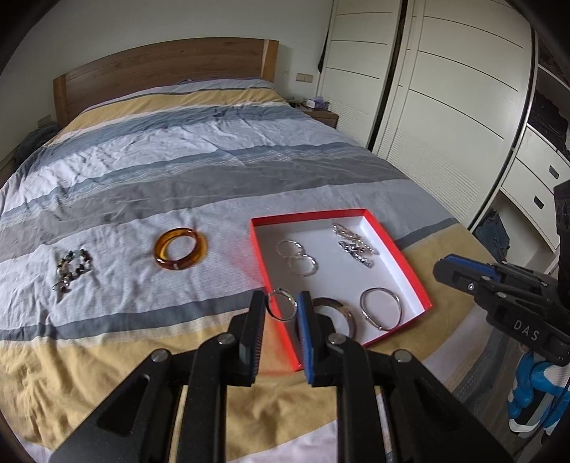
### Less than 8cm from the camera: is that where the surface at (447, 371) is?
No

### Who is nearer to the camera, the surface at (353, 259) or the surface at (276, 110)?
The surface at (353, 259) sits closer.

### Say whether the surface at (259, 146) sits closer to the lens than the surface at (269, 401) does.
No

### So how far away from us is the surface at (319, 58) in this picture?
149.1cm or so.

### How far does the surface at (133, 334) sit from the surface at (259, 146)?
It's about 56.4cm.

### How far is the surface at (269, 401) to the surface at (353, 259)?
approx 23.6cm

### Say how far the surface at (276, 110) is from the surface at (319, 58).
Around 117.0cm, point to point.

